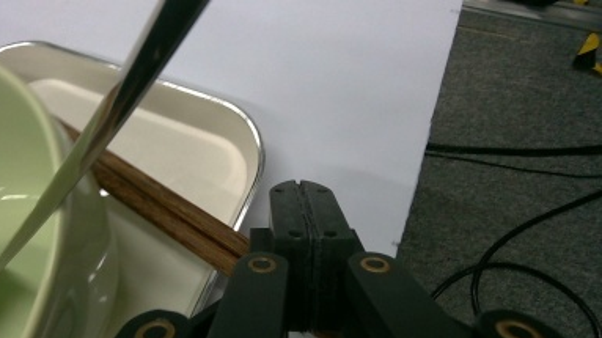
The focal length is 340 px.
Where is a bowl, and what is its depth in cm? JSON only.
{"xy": [0, 140], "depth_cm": 11.0}
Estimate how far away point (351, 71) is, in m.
0.159
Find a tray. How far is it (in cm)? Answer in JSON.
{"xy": [189, 140], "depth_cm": 15.1}
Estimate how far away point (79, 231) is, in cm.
7.7
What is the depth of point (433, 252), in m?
0.757
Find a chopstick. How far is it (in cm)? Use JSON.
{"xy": [189, 224], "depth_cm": 12.5}
